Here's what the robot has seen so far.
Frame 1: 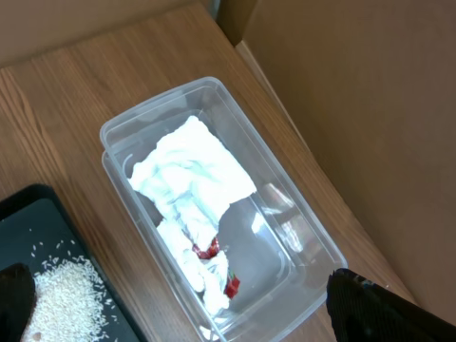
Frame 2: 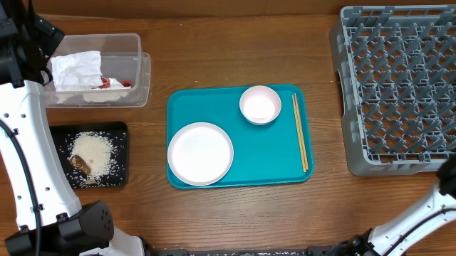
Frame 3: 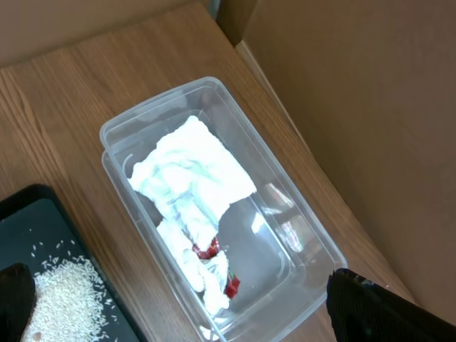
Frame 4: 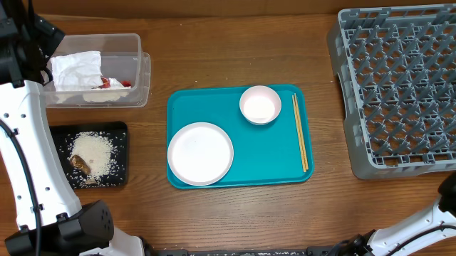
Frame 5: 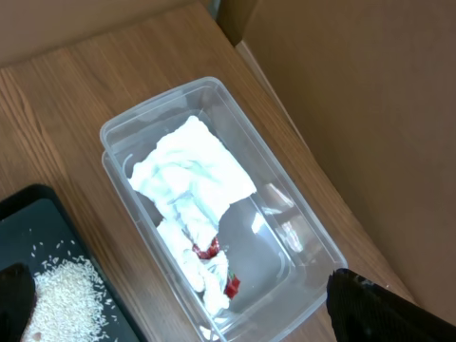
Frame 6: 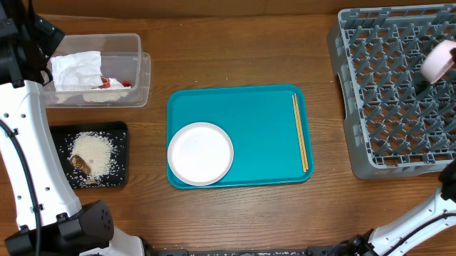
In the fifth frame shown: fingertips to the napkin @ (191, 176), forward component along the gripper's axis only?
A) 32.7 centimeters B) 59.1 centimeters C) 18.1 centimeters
A
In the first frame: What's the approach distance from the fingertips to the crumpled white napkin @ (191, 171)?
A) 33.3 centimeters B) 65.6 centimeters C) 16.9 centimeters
A
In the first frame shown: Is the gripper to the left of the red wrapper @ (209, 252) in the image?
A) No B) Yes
B
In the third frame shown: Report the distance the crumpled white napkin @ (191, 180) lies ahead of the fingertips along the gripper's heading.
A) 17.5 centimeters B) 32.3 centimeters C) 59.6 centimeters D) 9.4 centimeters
B
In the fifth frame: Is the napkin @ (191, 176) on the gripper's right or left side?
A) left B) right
B
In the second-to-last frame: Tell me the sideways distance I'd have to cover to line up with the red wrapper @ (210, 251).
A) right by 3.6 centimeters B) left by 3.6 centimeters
A
